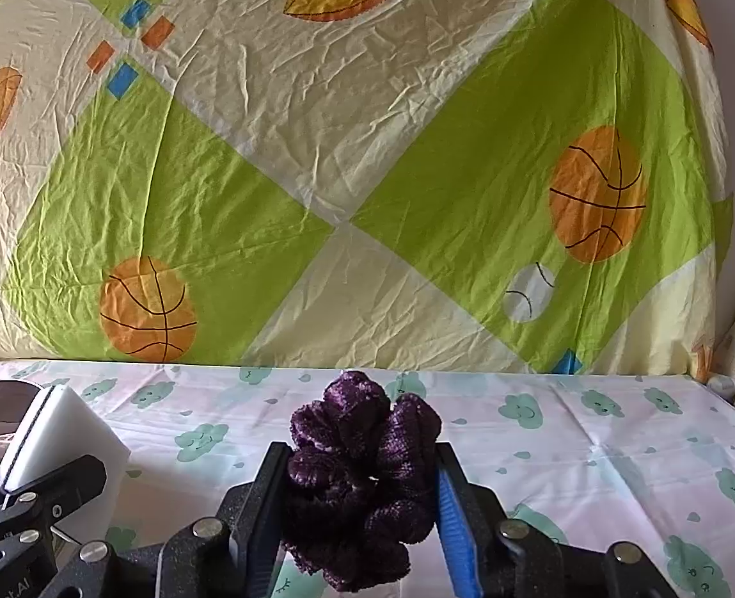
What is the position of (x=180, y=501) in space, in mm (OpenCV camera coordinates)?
(-133, 139, 227)

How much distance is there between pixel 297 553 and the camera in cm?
9.5

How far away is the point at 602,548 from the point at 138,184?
0.54m

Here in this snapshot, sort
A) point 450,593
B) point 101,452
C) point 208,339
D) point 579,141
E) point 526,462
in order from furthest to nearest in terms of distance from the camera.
1. point 208,339
2. point 579,141
3. point 526,462
4. point 450,593
5. point 101,452

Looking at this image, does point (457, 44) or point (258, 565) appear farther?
point (457, 44)

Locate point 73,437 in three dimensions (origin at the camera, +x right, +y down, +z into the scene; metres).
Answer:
(-0.127, 0.055, 0.126)

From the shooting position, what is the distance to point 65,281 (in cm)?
42.0

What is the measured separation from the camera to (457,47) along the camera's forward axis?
34.8 cm

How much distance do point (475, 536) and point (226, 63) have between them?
457 millimetres

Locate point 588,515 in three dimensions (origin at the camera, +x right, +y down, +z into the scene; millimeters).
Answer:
(152, 140, 205)

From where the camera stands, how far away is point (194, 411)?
35.9 centimetres

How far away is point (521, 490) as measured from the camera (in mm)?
240

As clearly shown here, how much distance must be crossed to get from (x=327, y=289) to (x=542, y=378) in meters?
0.27

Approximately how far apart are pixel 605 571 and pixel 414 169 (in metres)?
0.38

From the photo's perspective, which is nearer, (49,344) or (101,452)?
(101,452)

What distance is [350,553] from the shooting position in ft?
0.30

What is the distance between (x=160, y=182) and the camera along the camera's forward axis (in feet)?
1.27

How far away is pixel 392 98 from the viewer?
36.7cm

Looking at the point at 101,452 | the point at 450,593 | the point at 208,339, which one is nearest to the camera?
the point at 101,452

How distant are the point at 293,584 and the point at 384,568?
11.3 cm

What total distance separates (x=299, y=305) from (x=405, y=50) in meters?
0.31

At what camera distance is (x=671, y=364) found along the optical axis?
40.5 centimetres

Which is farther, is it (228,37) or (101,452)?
(228,37)
